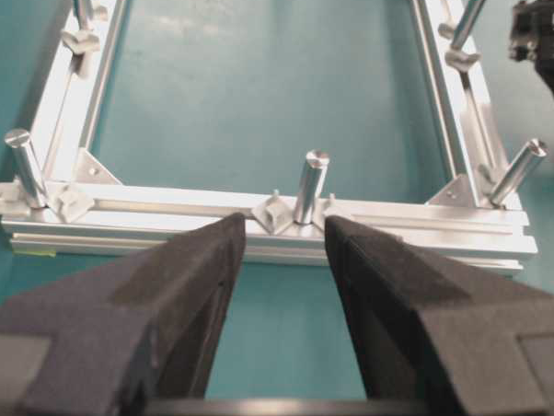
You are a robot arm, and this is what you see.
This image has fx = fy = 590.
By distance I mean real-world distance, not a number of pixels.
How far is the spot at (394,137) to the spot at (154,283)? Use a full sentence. The 3D distance between the spot at (394,137) and the spot at (154,283) comes to 35.0 cm.
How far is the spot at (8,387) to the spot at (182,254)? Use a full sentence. The 3D distance between the spot at (8,387) and the spot at (182,254) comes to 4.6 cm.
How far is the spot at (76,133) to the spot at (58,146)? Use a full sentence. The 3D distance between the spot at (76,133) and the spot at (58,146) comes to 1.4 cm.
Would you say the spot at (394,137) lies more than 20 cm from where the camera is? Yes.
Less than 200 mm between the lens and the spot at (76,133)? No.
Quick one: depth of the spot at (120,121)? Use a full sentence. The spot at (120,121) appears at a camera distance of 39.4 cm.
